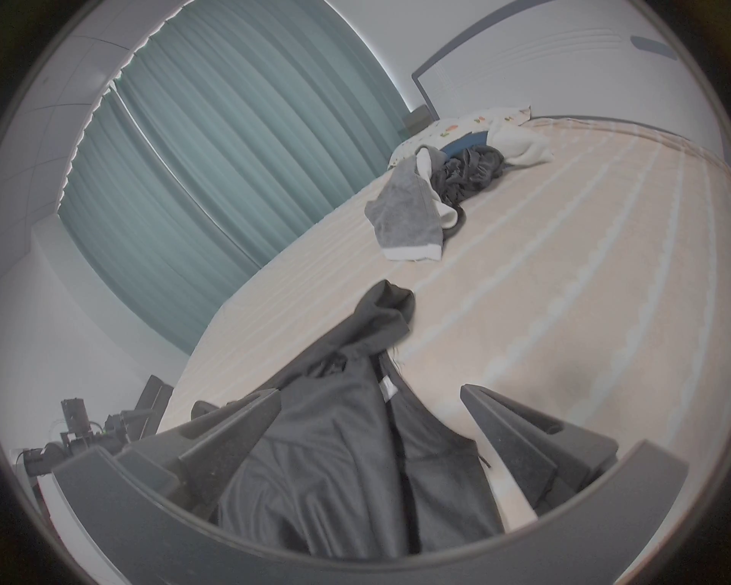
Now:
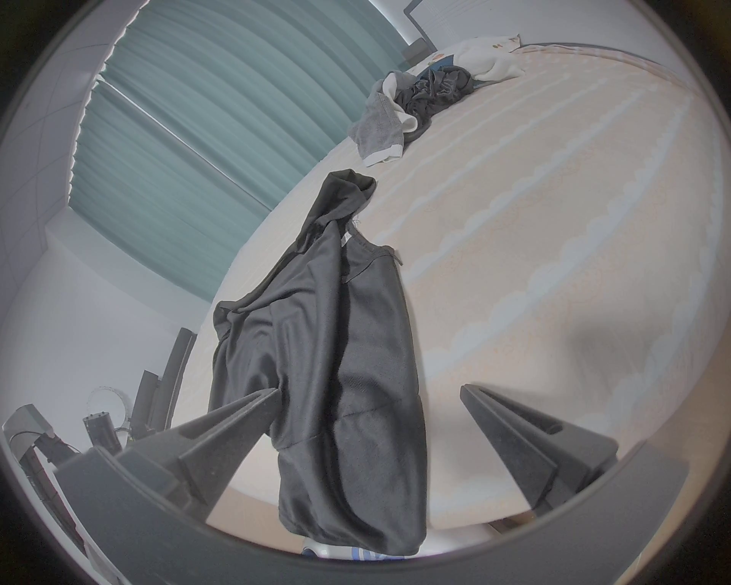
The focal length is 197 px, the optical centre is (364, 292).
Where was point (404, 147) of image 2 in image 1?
[443, 248]
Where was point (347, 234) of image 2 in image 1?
[389, 383]
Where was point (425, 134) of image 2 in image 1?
[465, 231]
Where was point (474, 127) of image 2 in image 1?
[532, 239]
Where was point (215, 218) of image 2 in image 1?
[200, 266]
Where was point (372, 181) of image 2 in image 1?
[410, 294]
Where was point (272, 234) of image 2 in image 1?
[263, 310]
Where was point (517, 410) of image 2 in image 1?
on the gripper
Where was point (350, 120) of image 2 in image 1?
[349, 185]
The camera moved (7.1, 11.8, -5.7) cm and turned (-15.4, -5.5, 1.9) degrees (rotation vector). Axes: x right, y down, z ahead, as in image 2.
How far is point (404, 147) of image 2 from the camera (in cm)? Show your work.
Match in image 1: (443, 248)
Lens distortion: too large to triangulate
Depth ≈ 31.9 cm
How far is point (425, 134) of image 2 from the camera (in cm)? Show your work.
Match in image 1: (465, 231)
Lens distortion: too large to triangulate
Depth ≈ 30.2 cm
